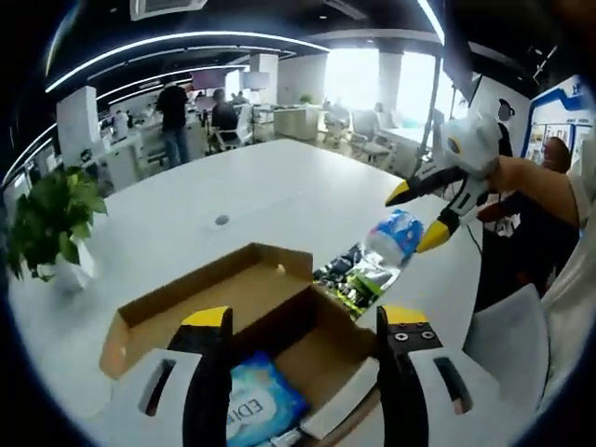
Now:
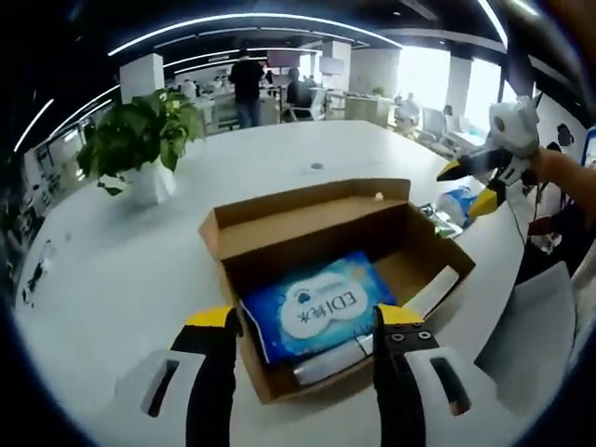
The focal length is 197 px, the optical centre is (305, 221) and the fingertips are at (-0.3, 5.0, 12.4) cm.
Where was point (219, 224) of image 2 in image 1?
[128, 324]
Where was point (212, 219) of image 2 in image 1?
[117, 324]
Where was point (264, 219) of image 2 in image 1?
[166, 313]
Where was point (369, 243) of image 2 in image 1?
[274, 334]
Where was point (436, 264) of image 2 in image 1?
[357, 352]
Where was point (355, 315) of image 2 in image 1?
[264, 420]
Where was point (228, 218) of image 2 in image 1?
[135, 316]
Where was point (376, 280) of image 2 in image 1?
[282, 382]
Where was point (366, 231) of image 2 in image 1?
[267, 327]
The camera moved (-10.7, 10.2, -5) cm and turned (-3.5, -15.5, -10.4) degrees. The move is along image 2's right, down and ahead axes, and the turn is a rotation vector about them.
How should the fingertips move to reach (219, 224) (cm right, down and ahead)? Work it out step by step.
In image 1: (128, 324)
Lens distortion: too large to triangulate
Estimated depth ≈ 32.6 cm
Right of the camera ≈ -15.2 cm
Down from the camera ≈ 0.6 cm
Offset = (right, down, depth) - fingertips = (-15.2, 0.6, 32.6) - (-0.3, 5.0, 12.4) = (-14.9, -4.4, 20.2) cm
Would closing now pinch that exact spot? no
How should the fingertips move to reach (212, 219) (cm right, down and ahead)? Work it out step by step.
In image 1: (117, 324)
Lens distortion: too large to triangulate
Estimated depth ≈ 28.5 cm
Right of the camera ≈ -14.5 cm
Down from the camera ≈ -0.3 cm
Offset = (right, down, depth) - fingertips = (-14.5, -0.3, 28.5) - (-0.3, 5.0, 12.4) = (-14.2, -5.3, 16.1) cm
Would closing now pinch that exact spot? no
